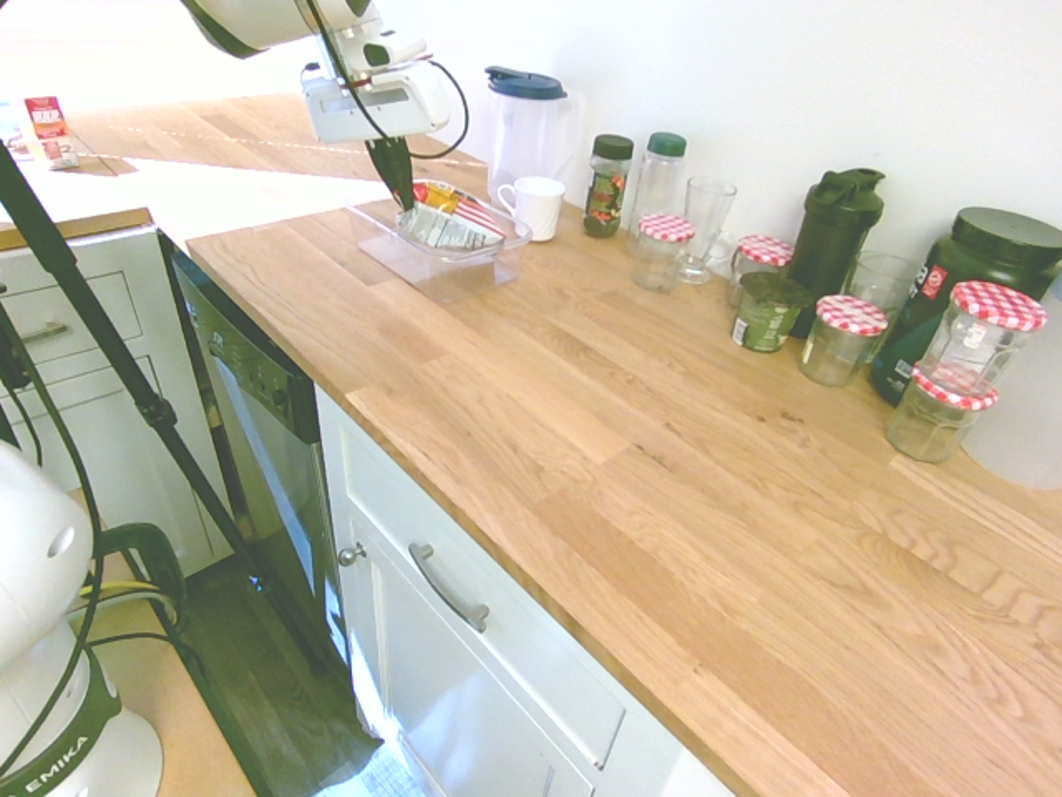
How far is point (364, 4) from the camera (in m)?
0.647
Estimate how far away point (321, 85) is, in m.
0.793
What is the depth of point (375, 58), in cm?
72.0
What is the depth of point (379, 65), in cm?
72.3
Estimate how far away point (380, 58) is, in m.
0.717
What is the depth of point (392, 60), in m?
0.712
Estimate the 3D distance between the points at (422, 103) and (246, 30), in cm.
18.9
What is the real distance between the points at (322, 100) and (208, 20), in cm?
20.0
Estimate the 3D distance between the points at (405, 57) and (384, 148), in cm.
12.9
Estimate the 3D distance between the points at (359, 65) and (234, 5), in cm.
14.5
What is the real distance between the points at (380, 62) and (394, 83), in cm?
3.0
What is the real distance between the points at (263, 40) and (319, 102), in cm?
15.9
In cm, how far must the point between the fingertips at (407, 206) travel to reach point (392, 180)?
4.2
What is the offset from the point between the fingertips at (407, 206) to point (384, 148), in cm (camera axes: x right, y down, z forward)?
-1.9, -5.7, -5.5
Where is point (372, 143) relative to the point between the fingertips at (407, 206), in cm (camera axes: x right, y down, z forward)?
-3.5, -6.5, -5.1
